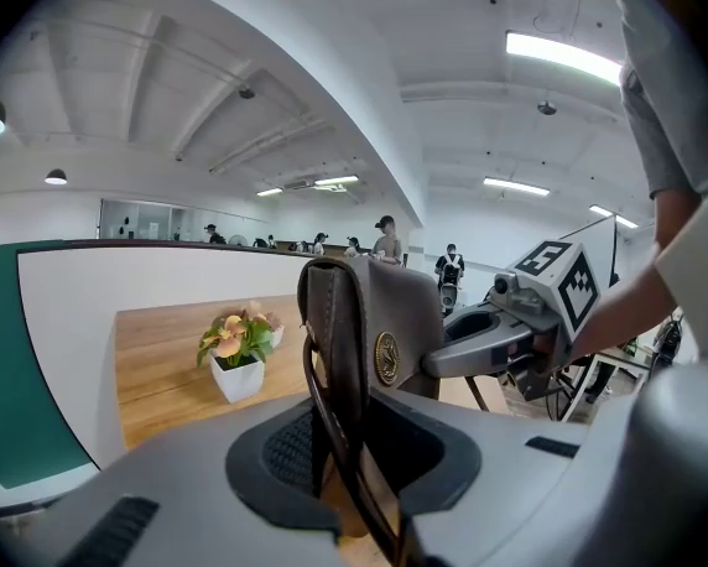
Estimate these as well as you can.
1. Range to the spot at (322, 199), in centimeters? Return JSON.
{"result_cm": 539.8}
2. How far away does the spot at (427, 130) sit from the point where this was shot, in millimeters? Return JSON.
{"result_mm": 2634}
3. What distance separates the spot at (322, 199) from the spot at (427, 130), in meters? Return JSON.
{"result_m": 3.546}
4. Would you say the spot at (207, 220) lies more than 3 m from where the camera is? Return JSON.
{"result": true}
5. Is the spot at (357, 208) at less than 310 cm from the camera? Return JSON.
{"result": false}
